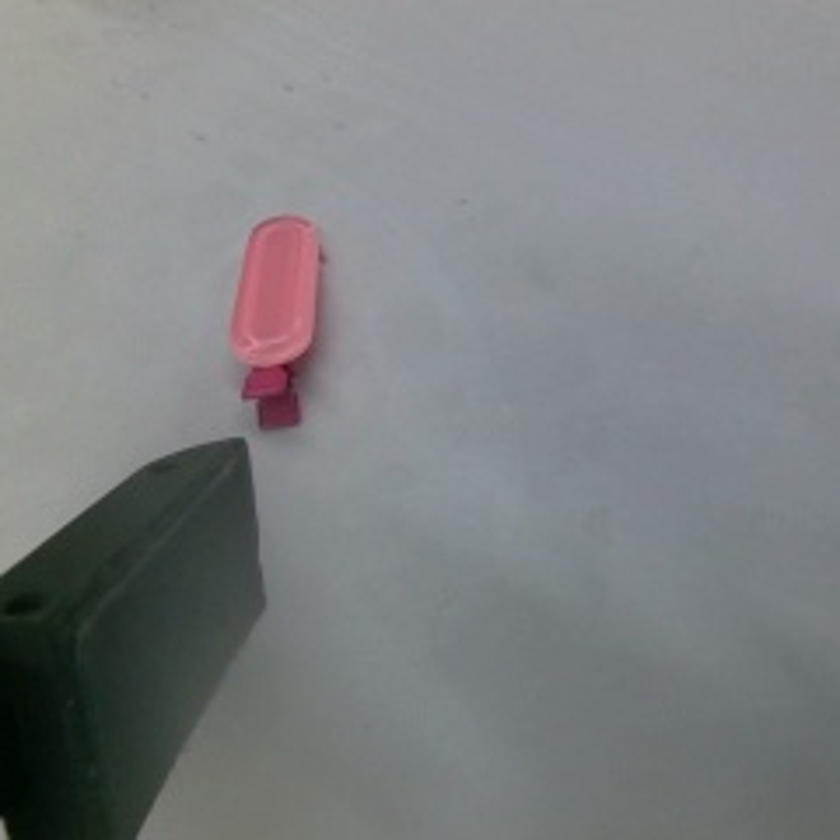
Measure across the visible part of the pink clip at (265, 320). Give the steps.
True span ≈ 1.6 cm
Edge pixels: (236, 317), (313, 327)
Apparent span = √((313 - 236)² + (327 - 317)²) = 78 px
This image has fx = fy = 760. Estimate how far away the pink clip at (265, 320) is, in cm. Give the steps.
Depth = focal length · true span / apparent span = 760 · 1.6 / 78 = 15.6 cm
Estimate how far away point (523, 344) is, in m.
0.16
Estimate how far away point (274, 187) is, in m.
0.18
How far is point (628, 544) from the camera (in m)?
0.14
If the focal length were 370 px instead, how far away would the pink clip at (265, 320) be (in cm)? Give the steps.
Depth = focal length · true span / apparent span = 370 · 1.6 / 78 = 7.6 cm
